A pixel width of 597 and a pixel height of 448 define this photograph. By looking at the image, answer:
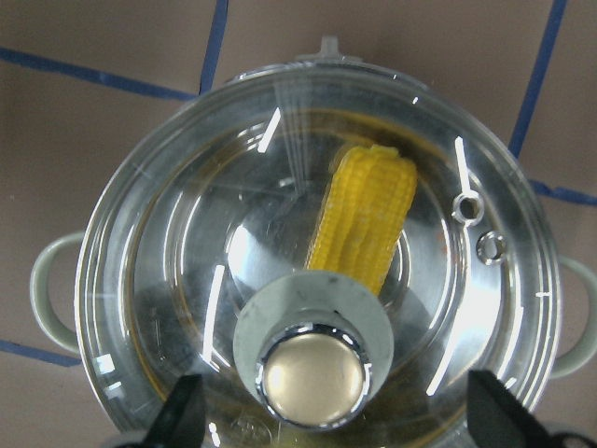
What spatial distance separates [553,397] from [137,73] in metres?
0.429

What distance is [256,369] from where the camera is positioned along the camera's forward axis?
164 mm

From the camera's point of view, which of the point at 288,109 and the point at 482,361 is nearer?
the point at 288,109

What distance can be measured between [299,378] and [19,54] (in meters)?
0.332

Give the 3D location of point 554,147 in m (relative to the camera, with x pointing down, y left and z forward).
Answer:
(-0.058, -0.194, 0.330)

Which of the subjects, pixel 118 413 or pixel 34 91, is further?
pixel 34 91

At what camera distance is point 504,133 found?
32.9 cm

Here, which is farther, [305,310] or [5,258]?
[5,258]

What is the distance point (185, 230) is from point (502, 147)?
0.184m

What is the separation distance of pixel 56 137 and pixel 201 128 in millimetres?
194

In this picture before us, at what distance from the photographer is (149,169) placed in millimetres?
214

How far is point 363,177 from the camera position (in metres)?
0.242

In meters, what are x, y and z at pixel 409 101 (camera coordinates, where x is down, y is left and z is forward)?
(-0.058, -0.051, 0.206)

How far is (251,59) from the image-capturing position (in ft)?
1.067

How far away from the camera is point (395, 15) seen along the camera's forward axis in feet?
1.039

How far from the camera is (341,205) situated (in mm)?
249

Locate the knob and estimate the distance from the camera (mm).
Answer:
(312, 379), 159 mm

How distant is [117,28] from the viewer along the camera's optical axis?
0.324 meters
